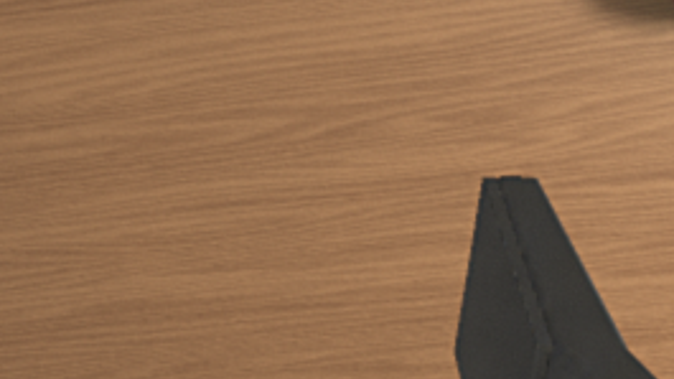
A string stretched from the spot at (x=448, y=57) to the spot at (x=36, y=59) would measure 7.2 in.
The spot at (x=291, y=19) and the spot at (x=413, y=222) sit about 4.8 in from each other.
From the lens, the spot at (x=258, y=204) is about 23.3 in away.
The range from the camera to the spot at (x=291, y=19) is 21.3 in.
In this image, the depth of the spot at (x=36, y=59) is roughly 21.4 in.
From the viewpoint of this photo, the spot at (x=413, y=222) is 23.8 in away.
The distance from the camera to the spot at (x=448, y=57) is 22.0 in.
